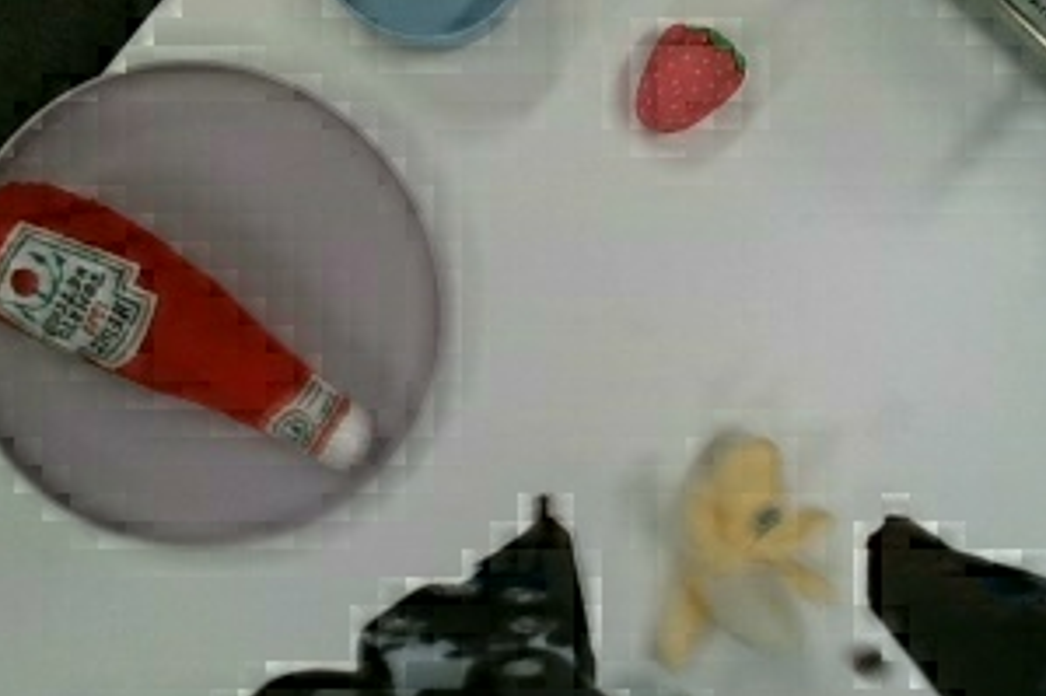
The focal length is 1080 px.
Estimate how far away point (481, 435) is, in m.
0.576
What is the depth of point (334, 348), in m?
0.569
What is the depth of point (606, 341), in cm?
57.8
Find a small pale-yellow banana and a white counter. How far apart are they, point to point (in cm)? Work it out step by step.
Small pale-yellow banana: pixel (743, 540), depth ≈ 57.4 cm
White counter: pixel (848, 330), depth ≈ 57.9 cm
Gap in the image plane ≈ 12.6 cm
Depth gap = 57.9 − 57.4 = 0.5 cm
Straight-line distance = √(gap in the image plane² + depth gap²) = √(12.6² + 0.5²) = 12.6 cm
